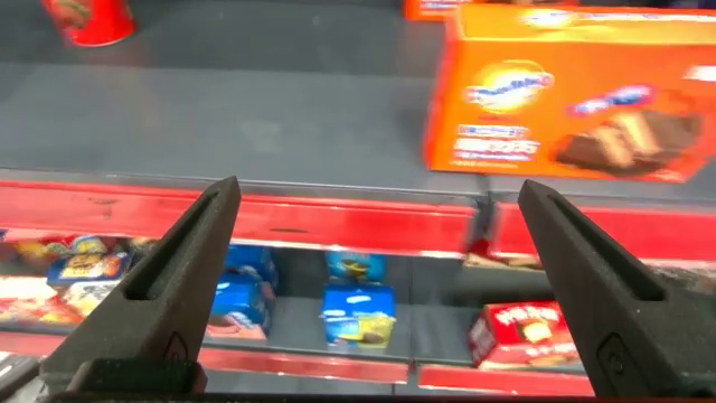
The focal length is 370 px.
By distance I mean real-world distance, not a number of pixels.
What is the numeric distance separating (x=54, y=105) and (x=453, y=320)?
0.529 metres

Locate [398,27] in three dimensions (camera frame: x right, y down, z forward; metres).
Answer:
(0.042, -0.173, 0.359)

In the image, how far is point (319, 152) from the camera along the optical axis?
252 millimetres

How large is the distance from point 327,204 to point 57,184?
17.4 centimetres

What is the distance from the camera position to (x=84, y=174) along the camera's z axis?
236mm

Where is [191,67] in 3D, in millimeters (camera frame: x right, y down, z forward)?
(-143, -118, 316)

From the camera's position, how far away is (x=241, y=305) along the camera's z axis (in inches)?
16.77

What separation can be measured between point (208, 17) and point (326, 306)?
344 mm

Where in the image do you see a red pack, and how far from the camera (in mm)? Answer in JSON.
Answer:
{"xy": [526, 329], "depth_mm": 444}

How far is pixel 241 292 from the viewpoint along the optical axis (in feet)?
1.420

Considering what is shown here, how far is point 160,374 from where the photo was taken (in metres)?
0.063

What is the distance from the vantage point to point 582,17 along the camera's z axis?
0.175 metres

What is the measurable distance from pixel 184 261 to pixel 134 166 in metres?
0.190

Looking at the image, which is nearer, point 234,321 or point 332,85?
point 332,85

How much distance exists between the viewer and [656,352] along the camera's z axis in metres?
0.066

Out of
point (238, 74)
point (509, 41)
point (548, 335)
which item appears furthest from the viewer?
point (548, 335)

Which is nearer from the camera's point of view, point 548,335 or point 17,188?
point 17,188

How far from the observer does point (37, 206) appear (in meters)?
0.239
